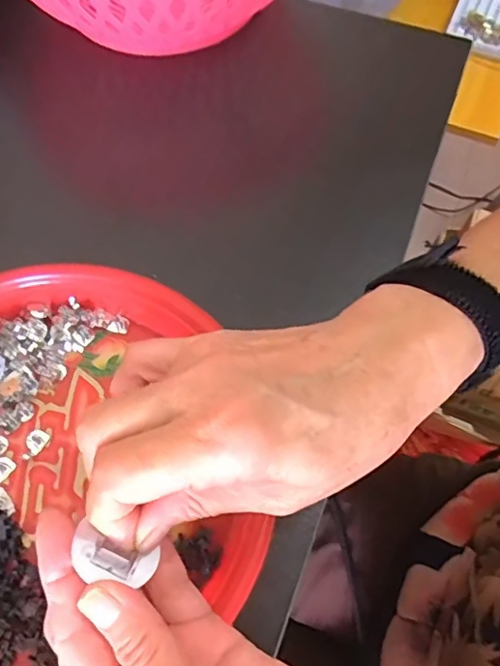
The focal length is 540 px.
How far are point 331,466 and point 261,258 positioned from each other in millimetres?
378

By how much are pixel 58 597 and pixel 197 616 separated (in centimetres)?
6.2

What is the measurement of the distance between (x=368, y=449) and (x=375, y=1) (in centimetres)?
76.9

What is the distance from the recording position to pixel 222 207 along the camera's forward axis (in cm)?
51.7

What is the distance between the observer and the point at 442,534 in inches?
14.82

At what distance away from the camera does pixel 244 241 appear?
0.534 m

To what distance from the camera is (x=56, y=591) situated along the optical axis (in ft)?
0.602

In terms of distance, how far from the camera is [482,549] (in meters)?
0.333

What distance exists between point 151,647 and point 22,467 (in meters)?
0.158

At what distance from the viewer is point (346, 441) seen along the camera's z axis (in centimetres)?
18.3

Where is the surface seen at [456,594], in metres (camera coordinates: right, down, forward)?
(0.124, 0.161, 0.330)

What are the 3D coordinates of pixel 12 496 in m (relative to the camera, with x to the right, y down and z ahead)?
(-0.131, 0.091, 0.286)

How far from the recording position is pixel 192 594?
0.220 metres

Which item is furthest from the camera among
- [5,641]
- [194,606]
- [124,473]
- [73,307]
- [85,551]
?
[73,307]

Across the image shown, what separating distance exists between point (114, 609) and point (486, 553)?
0.241m

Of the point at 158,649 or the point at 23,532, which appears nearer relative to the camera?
the point at 158,649

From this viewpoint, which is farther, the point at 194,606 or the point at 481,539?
the point at 481,539

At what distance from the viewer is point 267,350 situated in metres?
0.196

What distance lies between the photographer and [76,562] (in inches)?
7.45

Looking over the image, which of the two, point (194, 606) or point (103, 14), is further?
point (103, 14)

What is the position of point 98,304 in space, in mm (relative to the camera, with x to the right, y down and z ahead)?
(-97, -16, 340)

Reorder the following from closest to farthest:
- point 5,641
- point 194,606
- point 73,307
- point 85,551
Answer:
1. point 85,551
2. point 194,606
3. point 5,641
4. point 73,307

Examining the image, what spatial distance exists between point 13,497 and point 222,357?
177 mm
